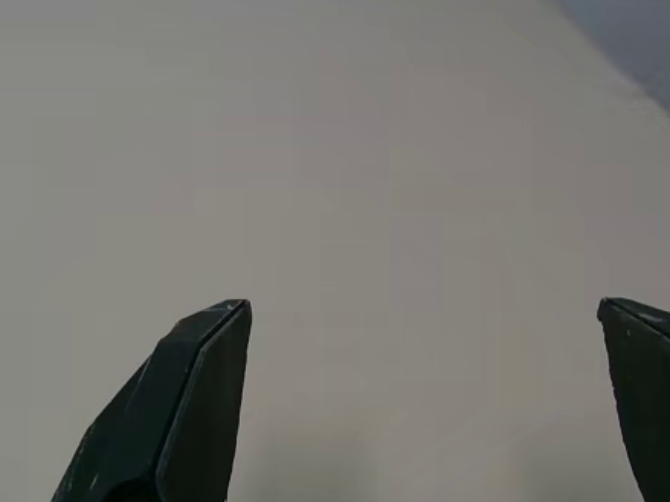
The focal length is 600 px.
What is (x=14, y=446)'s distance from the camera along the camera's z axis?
0.171 metres

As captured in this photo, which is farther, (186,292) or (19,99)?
(19,99)

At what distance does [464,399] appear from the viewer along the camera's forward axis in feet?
0.664

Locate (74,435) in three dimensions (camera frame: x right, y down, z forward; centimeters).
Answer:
(-7.5, 5.3, 17.6)

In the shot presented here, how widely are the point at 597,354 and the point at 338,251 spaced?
11.5cm

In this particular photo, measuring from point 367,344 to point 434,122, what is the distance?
209 mm

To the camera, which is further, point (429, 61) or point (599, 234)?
point (429, 61)

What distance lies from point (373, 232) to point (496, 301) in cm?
6.5

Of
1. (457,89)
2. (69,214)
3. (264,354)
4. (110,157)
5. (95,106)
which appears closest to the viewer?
(264,354)

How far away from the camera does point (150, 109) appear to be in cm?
34.6

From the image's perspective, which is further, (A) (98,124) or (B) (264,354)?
(A) (98,124)

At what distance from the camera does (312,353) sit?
0.697ft

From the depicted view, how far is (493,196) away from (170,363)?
25.7cm

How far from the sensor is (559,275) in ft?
0.883

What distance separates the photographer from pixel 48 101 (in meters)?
0.338

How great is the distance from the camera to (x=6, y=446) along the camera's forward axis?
17.1 cm

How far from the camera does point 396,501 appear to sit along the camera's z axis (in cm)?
16.9

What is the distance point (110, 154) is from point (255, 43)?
0.194 metres

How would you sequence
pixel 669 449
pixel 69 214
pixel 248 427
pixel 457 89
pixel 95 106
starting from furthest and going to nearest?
pixel 457 89 > pixel 95 106 > pixel 69 214 > pixel 248 427 > pixel 669 449

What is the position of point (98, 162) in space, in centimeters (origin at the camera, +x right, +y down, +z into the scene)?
(-11.1, -4.1, 29.4)

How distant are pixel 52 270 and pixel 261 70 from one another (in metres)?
0.230

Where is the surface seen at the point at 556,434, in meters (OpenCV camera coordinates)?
(0.075, 0.062, 0.195)

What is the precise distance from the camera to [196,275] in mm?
238
